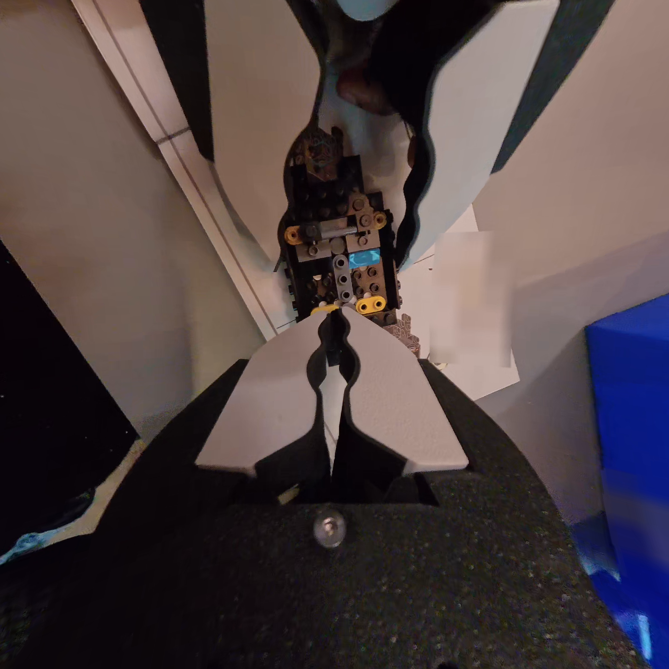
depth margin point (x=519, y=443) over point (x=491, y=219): 0.043 m
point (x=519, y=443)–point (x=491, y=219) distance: 0.150 m
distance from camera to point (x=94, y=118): 0.119 m
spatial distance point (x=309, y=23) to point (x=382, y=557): 0.111 m
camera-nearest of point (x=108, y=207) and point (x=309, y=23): point (x=309, y=23)
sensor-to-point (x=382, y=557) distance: 0.046 m
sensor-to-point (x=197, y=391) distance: 0.156 m
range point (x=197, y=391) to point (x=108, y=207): 0.097 m
